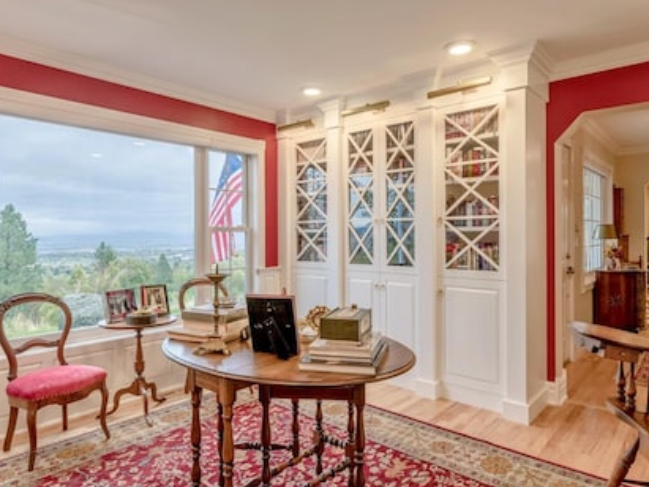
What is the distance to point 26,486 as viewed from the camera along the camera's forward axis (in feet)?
7.51

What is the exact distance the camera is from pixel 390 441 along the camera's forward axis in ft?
8.85

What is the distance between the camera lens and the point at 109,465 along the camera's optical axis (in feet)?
8.16

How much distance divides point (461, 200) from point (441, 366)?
1.30 m

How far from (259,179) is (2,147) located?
6.80 ft

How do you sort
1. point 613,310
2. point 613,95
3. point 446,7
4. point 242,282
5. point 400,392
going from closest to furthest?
point 446,7, point 613,95, point 400,392, point 242,282, point 613,310

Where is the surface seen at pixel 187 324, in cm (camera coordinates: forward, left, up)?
(199, 61, -36)

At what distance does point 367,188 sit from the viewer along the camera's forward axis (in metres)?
3.92

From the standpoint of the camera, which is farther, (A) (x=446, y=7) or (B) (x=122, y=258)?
(B) (x=122, y=258)

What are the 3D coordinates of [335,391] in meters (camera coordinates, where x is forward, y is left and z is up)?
(1.62, -0.04, -0.54)

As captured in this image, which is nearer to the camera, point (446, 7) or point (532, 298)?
point (446, 7)

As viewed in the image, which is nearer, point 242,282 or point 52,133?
point 52,133

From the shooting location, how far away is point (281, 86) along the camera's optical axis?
12.1ft

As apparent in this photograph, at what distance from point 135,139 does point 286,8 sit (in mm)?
1846

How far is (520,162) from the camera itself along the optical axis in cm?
301

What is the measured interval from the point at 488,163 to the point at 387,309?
56.0 inches

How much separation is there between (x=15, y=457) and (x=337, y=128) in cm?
329

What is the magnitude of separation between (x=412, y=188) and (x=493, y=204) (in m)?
0.67

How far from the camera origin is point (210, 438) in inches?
109

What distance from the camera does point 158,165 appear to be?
12.5 ft

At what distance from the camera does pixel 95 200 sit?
3464 mm

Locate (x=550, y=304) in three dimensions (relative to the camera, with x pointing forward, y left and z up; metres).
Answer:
(3.29, -1.71, -0.46)

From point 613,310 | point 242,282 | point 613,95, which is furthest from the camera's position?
point 613,310
